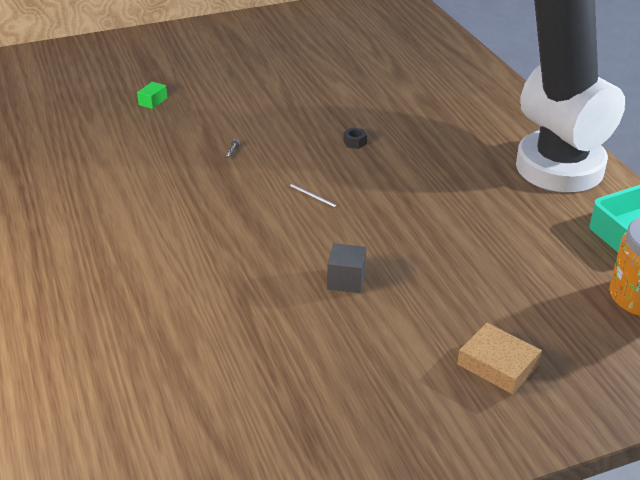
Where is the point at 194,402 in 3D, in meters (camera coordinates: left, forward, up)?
(0.136, 0.991, -0.176)

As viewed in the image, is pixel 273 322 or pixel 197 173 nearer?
pixel 273 322

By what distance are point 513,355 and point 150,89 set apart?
0.78 meters

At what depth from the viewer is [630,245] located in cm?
106.3

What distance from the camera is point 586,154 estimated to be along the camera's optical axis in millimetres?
1302

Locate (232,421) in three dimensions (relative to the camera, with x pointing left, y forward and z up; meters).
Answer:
(0.093, 0.970, -0.192)

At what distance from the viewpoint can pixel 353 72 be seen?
159.2 cm

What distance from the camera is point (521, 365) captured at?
100.1cm

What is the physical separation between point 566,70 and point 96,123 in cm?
72.7

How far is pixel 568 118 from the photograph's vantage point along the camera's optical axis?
4.037ft

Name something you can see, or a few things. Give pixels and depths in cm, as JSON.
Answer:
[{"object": "box", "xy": [499, 357], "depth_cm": 101.1}]

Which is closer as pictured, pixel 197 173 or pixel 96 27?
pixel 197 173

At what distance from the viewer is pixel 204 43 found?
168.2 cm

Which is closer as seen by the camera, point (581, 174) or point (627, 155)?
point (581, 174)

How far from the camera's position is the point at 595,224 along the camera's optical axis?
1.22m

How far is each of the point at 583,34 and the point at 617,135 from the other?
7.192 feet

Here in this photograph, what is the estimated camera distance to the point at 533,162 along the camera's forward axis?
51.26 inches

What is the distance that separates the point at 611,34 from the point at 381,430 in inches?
130.45
